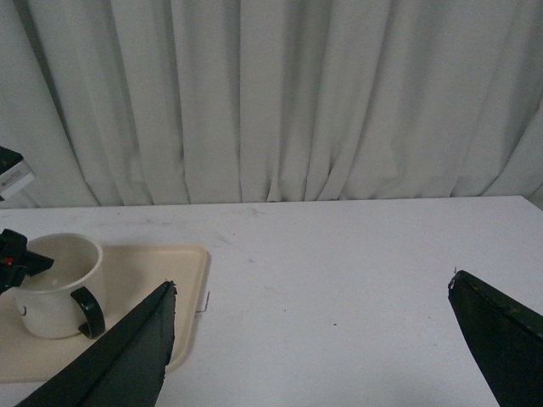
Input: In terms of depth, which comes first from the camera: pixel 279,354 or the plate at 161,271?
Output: pixel 279,354
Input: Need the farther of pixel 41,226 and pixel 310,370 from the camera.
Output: pixel 41,226
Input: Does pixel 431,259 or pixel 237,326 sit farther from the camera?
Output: pixel 431,259
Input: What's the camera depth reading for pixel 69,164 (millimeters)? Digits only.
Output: 588
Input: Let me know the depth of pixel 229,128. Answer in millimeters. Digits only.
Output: 556
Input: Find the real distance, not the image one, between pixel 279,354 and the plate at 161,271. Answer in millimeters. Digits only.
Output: 218
